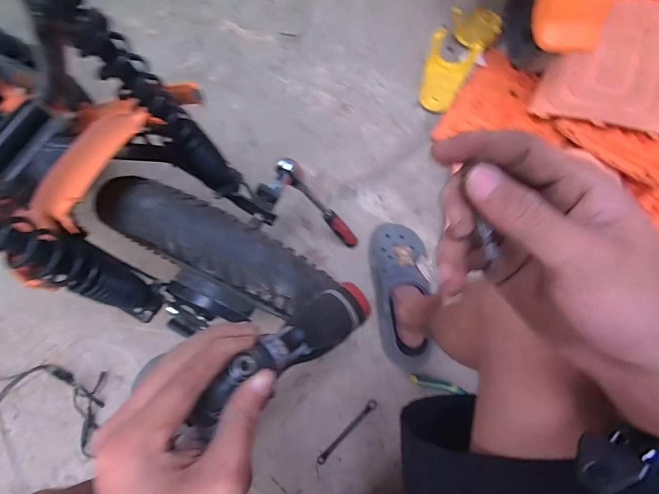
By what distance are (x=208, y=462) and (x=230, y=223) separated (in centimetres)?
24.0

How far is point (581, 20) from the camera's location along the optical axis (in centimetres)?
65.6

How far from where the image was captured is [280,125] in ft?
2.823

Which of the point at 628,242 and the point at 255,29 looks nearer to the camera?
the point at 628,242

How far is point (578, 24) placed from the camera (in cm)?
66.1

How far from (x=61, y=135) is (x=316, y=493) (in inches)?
26.70

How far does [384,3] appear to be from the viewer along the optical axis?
986 mm

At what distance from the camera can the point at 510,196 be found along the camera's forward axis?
0.164 meters

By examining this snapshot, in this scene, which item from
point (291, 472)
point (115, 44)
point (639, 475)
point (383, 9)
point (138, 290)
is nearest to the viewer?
point (639, 475)

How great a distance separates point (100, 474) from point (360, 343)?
562 mm

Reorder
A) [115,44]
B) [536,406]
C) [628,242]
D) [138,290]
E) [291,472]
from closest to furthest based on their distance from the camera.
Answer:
1. [628,242]
2. [536,406]
3. [115,44]
4. [138,290]
5. [291,472]

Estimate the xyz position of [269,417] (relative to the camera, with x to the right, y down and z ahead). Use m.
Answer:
(-0.105, 0.296, 0.657)

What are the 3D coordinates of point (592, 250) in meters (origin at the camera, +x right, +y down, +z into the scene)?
(0.104, 0.001, 0.150)

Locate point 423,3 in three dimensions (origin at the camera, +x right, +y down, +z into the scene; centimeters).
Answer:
(24.7, -63.6, 98.7)

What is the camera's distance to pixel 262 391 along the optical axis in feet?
0.722

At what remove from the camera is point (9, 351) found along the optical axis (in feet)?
2.268

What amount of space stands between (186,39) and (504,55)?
77.7 centimetres

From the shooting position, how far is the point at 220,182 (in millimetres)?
511

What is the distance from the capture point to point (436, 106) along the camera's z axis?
2.859ft

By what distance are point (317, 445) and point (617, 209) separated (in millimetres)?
629

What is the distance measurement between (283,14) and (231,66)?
20.5cm

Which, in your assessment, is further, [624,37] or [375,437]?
[624,37]
